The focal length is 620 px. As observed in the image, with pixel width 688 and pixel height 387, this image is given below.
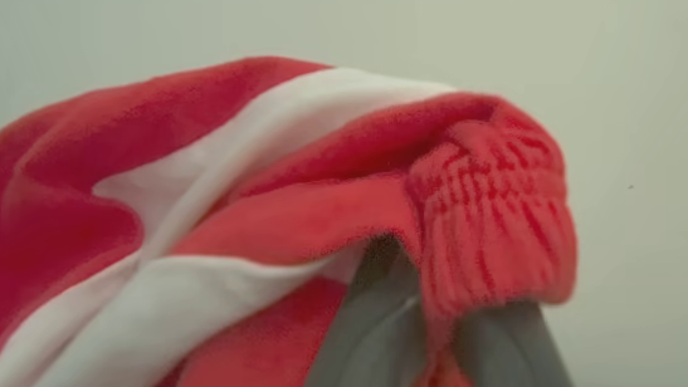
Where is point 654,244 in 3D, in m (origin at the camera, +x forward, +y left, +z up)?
(0.644, -0.354, -0.059)

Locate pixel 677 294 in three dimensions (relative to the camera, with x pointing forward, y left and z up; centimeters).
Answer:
(66.1, -39.3, -12.2)

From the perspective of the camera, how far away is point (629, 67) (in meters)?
0.584

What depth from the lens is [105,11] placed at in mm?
615

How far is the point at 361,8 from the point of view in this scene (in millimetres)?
595

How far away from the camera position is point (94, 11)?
61.6 cm

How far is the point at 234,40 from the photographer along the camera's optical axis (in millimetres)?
615

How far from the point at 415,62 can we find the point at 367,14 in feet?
0.214

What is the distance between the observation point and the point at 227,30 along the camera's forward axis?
0.613 m

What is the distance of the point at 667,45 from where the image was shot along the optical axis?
0.571 metres

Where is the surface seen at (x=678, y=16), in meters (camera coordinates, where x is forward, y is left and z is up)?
(0.559, -0.336, 0.181)

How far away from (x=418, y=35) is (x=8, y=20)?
0.383 meters

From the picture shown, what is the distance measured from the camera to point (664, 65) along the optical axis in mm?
578

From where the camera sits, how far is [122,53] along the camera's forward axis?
2.055 ft
